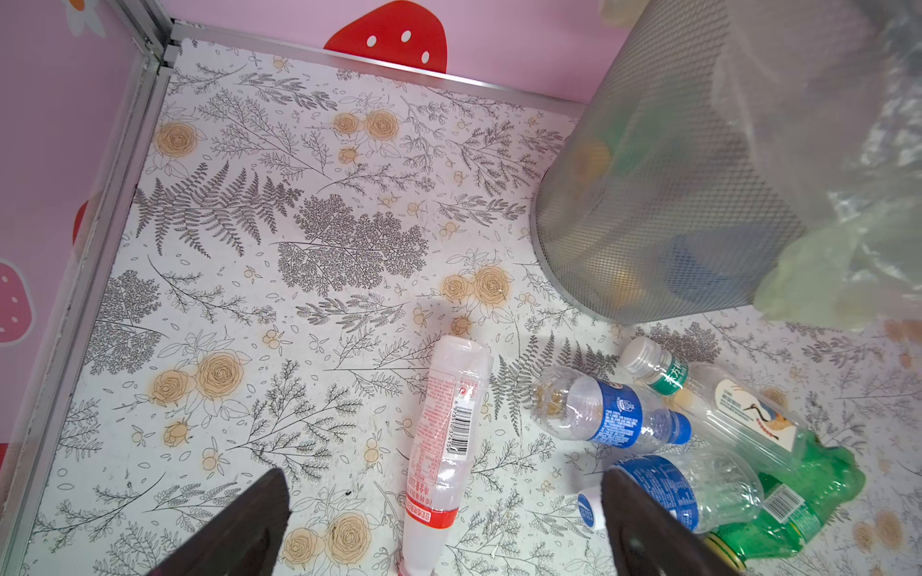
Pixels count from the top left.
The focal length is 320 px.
### distance camera the blue-capped bottle at (584, 409)
Tell me briefly.
The blue-capped bottle at (584, 409) sits about 28.4 centimeters away.

### Camera distance of the green bottle at (805, 495)? Tell me briefly.
About 30.2 centimeters.

### Give the true size of the blue-capped bottle at (584, 409) along its longest axis. Tell me briefly.
I make the blue-capped bottle at (584, 409) about 16.1 centimeters.

